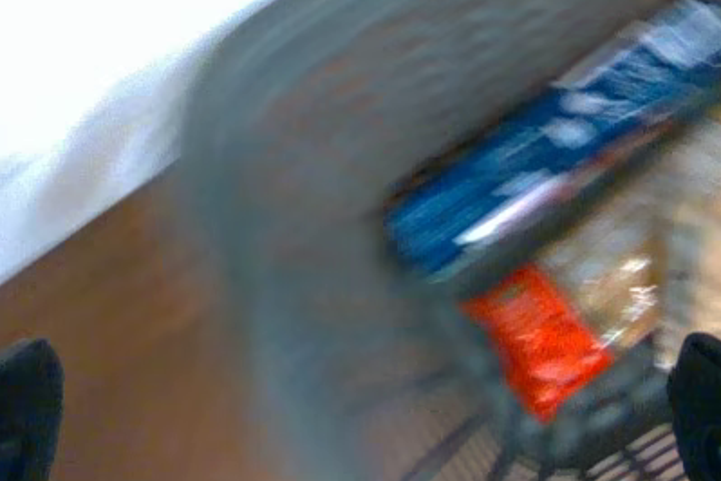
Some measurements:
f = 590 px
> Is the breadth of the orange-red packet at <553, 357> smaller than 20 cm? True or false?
True
